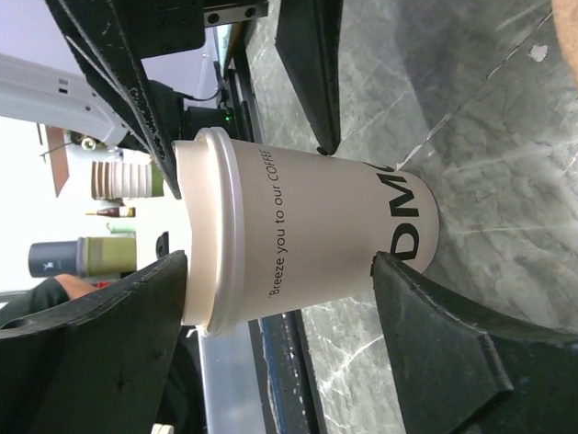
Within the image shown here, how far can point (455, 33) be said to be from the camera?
165 millimetres

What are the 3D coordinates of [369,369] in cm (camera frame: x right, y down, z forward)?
(5.2, 9.8, 23.1)

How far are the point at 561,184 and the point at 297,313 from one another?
25.4 cm

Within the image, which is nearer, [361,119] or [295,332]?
[361,119]

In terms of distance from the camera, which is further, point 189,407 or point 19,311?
point 189,407

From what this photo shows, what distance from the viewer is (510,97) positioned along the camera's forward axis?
14.1 cm

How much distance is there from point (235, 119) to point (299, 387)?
0.336 metres

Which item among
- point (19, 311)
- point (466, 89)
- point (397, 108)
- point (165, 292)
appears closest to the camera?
point (165, 292)

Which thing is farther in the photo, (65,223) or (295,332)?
(65,223)

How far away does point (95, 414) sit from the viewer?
8.1cm

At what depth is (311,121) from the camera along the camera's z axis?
17.7 centimetres

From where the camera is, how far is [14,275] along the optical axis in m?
2.446

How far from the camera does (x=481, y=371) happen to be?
2.53 inches

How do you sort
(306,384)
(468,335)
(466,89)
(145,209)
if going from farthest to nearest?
(145,209) > (306,384) > (466,89) > (468,335)

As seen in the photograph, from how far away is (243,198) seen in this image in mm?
126

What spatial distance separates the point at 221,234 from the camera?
0.122 m

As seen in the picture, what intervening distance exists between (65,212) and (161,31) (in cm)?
288.2

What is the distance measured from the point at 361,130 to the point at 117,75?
154 millimetres

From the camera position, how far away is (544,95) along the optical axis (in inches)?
5.07

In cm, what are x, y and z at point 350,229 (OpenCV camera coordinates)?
(2.5, 0.5, 14.8)

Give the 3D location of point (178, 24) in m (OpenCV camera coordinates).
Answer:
(-0.052, -0.091, 0.169)

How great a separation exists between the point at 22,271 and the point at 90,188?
2179 mm

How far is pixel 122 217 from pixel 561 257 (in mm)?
2863
